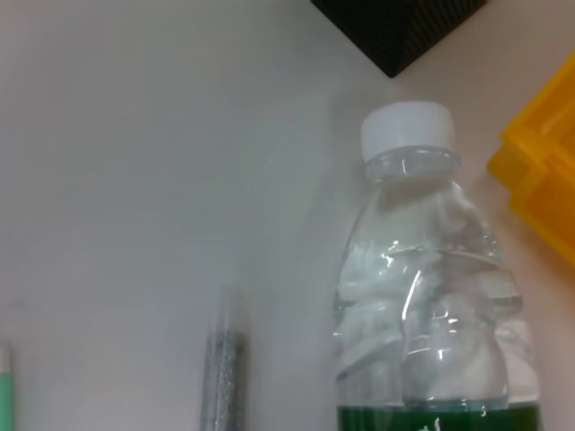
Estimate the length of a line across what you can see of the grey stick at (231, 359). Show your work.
Actual span: about 1.5 cm
Opposite edges: (205, 358), (248, 360)
Span in pixels = sqrt((248 - 205)^2 + (360 - 358)^2) = 43 px
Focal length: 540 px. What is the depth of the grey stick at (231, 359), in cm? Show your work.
Depth = focal length * actual span / span in pixels = 540 * 1.5 / 43 = 18.8 cm
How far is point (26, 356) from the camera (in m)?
0.199
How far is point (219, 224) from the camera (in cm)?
21.2
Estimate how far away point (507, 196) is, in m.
0.213
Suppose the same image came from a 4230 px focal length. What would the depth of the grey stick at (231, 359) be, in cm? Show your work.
Depth = focal length * actual span / span in pixels = 4230 * 1.5 / 43 = 147.6 cm
